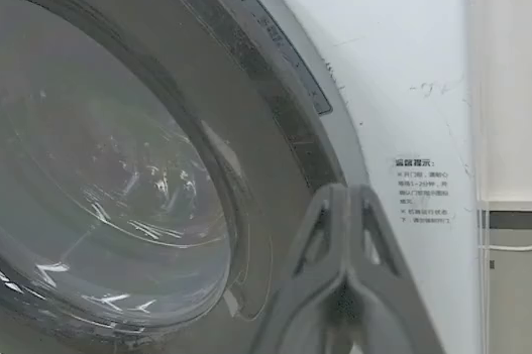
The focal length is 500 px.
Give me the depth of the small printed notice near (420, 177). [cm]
In camera coordinates, the small printed notice near (420, 177) has a depth of 28 cm.
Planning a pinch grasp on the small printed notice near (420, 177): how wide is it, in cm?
To grasp the small printed notice near (420, 177), the gripper must open about 3 cm.
